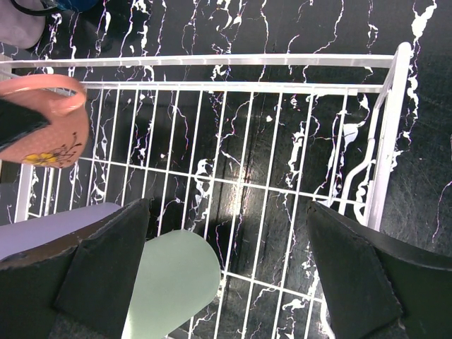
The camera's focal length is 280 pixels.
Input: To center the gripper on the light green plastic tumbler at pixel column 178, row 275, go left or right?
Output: left
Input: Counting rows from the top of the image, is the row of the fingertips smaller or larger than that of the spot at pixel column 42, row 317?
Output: smaller
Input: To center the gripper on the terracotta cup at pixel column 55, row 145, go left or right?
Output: left
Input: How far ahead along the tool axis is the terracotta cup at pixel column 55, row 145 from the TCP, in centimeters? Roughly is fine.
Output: approx. 11 centimeters
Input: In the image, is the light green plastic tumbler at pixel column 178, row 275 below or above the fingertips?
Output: below
